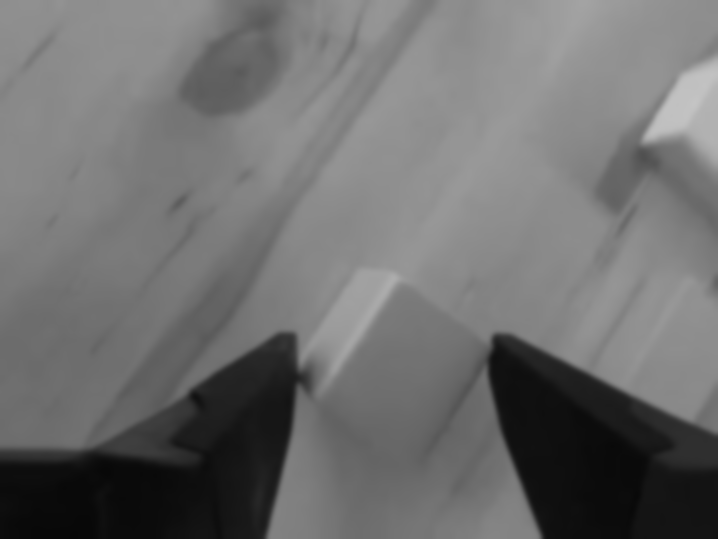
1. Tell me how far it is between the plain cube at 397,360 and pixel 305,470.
4.3 cm
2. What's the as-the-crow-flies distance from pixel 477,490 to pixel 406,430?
4.9 cm
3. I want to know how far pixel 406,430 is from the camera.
10.3 cm
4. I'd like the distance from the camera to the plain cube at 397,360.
10.2 cm
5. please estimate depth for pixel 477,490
13.5 cm
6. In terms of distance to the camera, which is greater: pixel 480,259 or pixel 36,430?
pixel 480,259
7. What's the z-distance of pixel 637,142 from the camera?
14.9 cm
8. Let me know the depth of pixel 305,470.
12.1 cm
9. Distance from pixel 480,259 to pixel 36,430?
11.5 cm
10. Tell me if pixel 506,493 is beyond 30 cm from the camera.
no
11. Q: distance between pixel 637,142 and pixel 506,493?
11.2 cm
